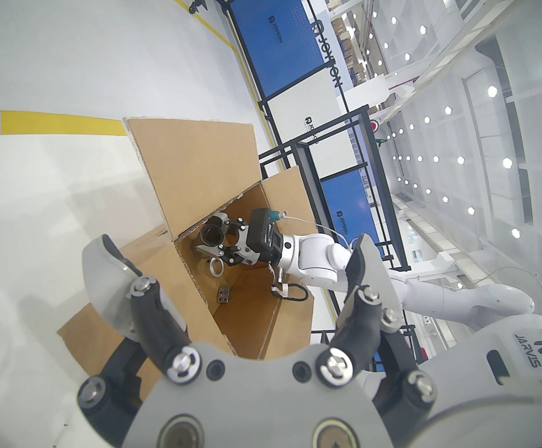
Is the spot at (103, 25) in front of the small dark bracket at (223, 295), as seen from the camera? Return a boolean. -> false
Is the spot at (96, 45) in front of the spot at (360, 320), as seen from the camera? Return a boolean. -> false
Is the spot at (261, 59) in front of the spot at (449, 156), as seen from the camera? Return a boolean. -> true
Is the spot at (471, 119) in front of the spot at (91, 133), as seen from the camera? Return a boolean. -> false
